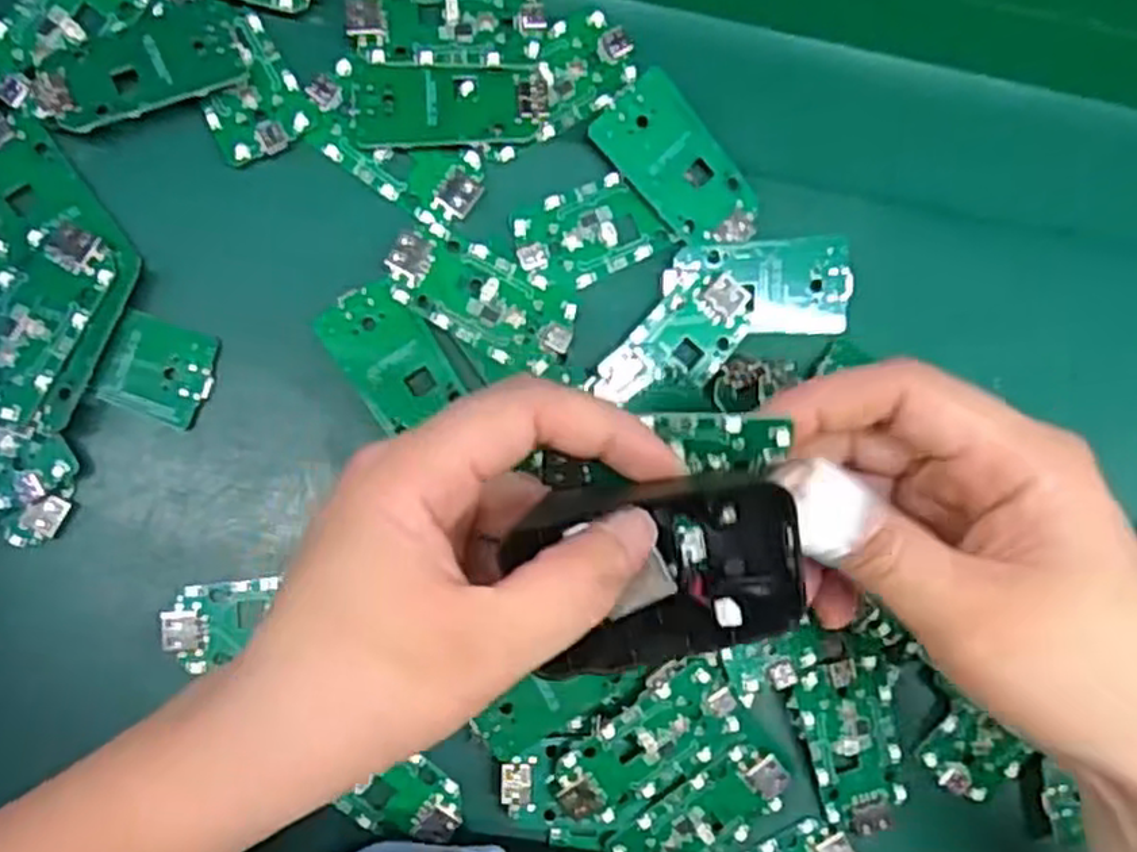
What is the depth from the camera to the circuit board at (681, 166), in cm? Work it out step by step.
Opposite edges: (618, 96), (746, 240)
Actual span across the view ≈ 6.5 cm
Span in pixels = √((746 − 618)² + (240 − 96)²) = 193 px
Focal length ≈ 890 px
Depth = focal length × actual span / span in pixels = 890 × 6.5 / 193 = 30.0 cm
